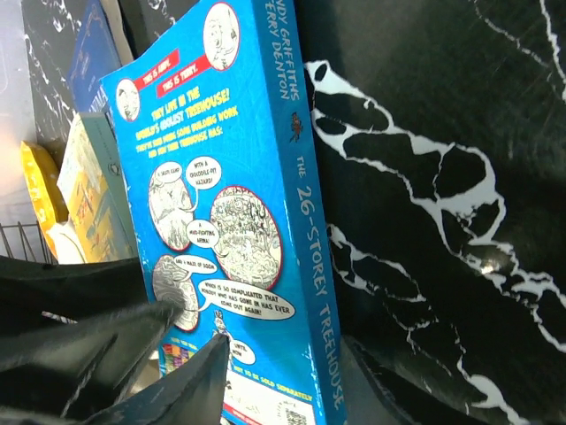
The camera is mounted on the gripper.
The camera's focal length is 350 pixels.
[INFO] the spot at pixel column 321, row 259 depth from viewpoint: 123 millimeters
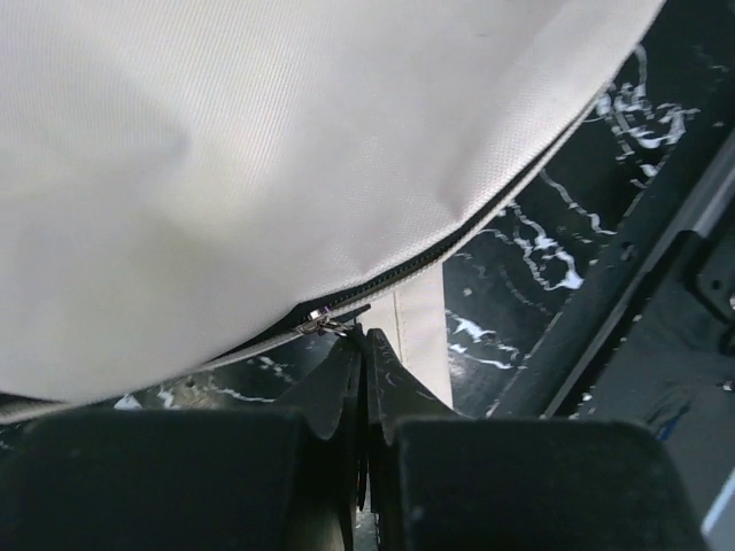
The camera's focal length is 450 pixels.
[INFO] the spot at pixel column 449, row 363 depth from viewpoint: 242 millimeters
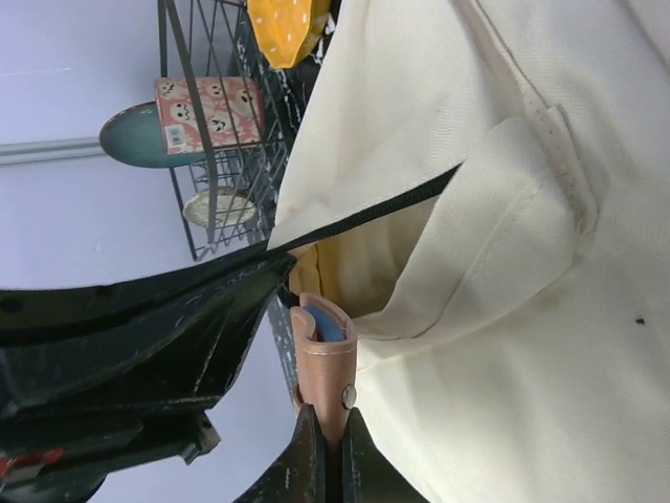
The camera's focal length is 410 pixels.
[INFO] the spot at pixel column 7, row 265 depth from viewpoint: 685 millimeters
